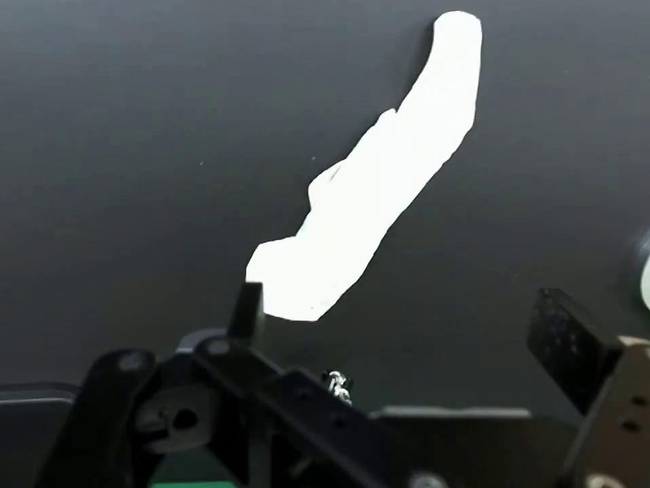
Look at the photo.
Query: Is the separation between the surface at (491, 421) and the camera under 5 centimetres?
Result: No
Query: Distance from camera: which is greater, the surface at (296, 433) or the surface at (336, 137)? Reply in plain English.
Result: Of the surface at (296, 433) and the surface at (336, 137), the more distant from the viewpoint is the surface at (336, 137).
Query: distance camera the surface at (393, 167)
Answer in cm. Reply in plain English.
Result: The surface at (393, 167) lies at roughly 53.9 centimetres from the camera.
